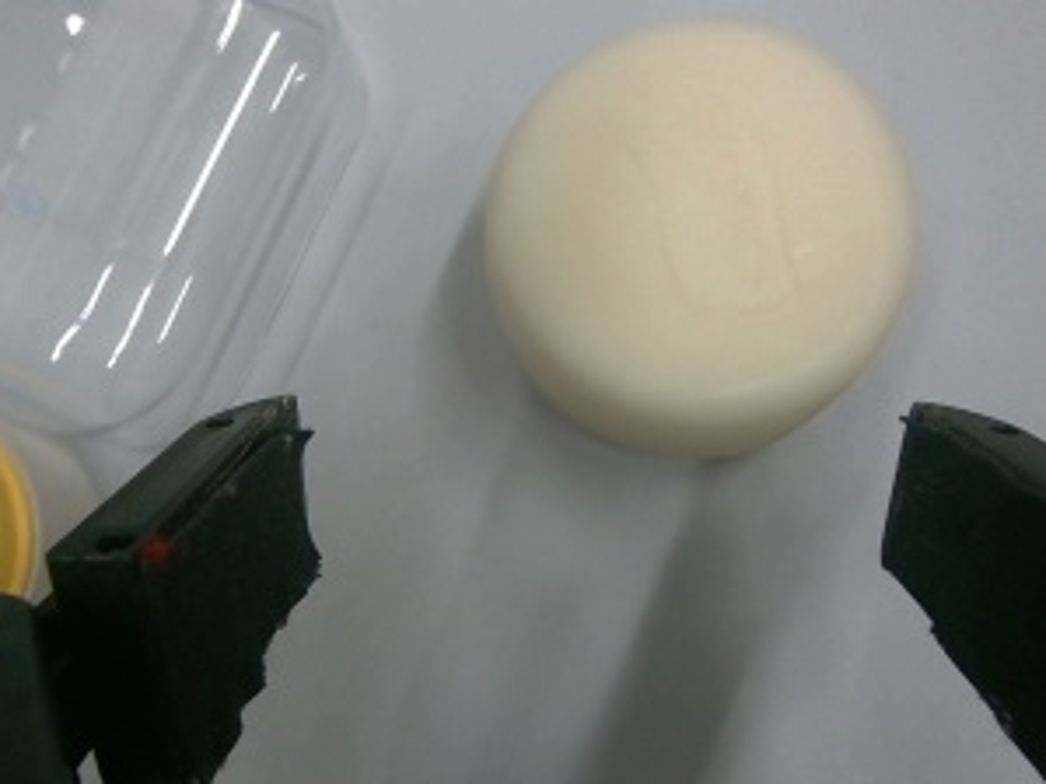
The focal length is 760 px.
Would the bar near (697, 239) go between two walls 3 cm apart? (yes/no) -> No.
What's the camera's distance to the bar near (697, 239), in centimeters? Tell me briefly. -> It's about 10.6 cm away.
